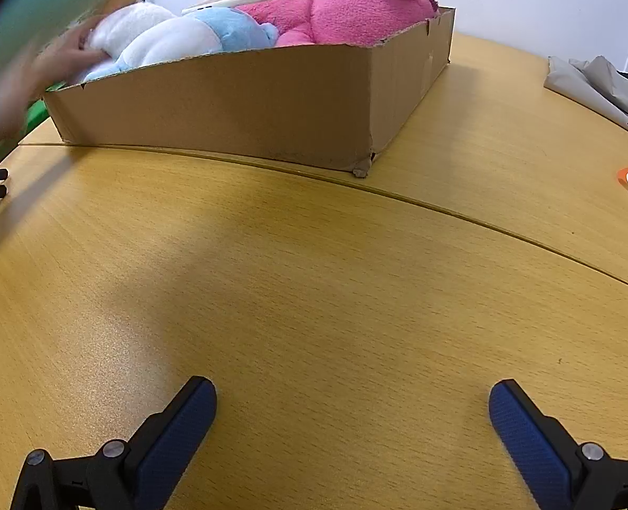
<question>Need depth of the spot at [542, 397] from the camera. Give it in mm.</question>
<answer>Looks like 96 mm.</answer>
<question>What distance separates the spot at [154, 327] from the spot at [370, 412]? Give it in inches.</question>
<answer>approx 4.1 in</answer>
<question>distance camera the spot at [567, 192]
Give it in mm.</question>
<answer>177 mm or so.</answer>
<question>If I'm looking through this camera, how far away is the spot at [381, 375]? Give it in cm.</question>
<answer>Depth: 11.3 cm.</answer>
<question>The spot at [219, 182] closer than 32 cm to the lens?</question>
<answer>yes</answer>
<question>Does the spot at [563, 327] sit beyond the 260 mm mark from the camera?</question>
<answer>no</answer>
